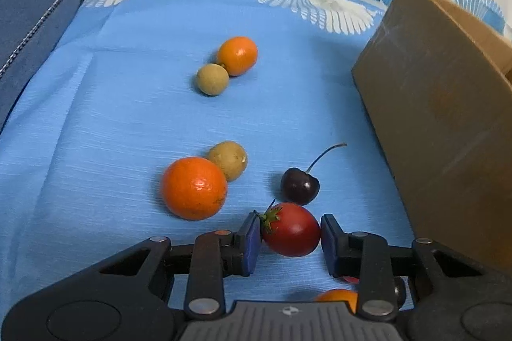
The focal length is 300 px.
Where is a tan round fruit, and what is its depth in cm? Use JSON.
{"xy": [226, 155], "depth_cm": 18.9}
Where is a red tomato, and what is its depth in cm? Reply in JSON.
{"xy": [291, 232], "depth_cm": 14.4}
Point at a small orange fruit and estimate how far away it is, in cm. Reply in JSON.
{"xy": [193, 187], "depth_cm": 15.6}
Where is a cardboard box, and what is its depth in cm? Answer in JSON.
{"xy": [500, 177], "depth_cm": 16.1}
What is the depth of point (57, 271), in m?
0.119
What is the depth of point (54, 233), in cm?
13.1
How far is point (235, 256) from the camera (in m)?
0.099
